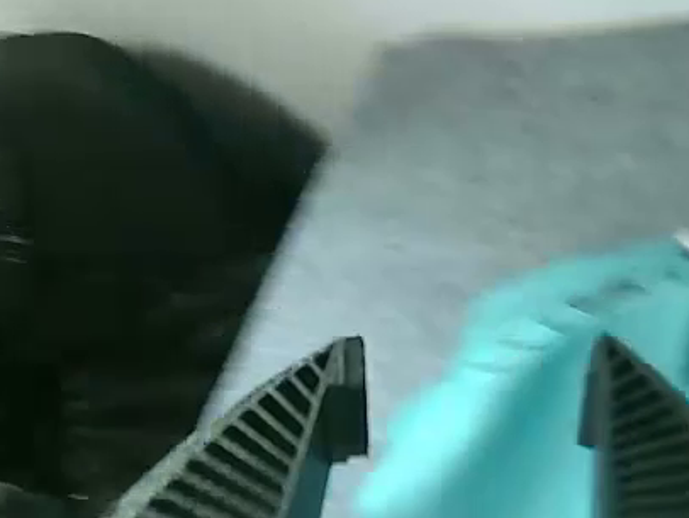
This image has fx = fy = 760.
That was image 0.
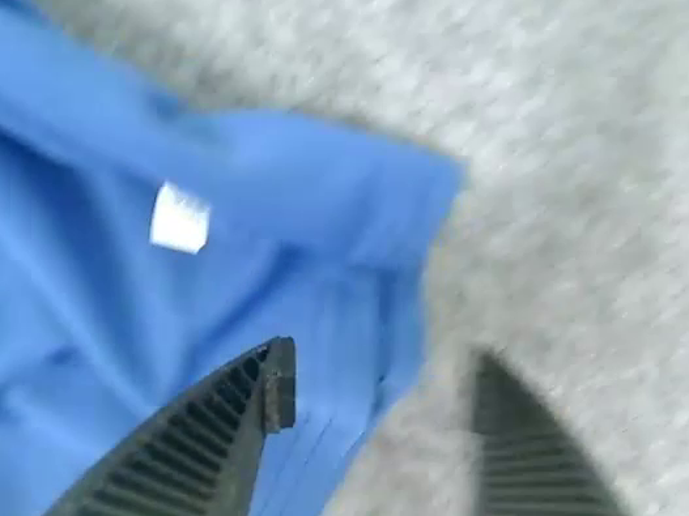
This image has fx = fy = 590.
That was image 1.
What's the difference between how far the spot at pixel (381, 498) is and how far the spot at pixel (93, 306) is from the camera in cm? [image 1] 4.3
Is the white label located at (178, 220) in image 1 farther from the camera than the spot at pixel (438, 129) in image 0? No.
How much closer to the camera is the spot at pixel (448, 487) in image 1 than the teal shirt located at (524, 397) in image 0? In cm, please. 7.7
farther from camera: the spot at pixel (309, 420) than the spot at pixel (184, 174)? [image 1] Yes.
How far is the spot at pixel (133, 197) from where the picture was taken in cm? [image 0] 81.3
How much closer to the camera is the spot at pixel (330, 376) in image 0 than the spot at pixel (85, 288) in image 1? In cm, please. 5.7
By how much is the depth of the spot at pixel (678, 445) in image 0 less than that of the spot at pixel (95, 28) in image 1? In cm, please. 7.6
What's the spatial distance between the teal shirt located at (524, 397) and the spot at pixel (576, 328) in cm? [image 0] 3.6
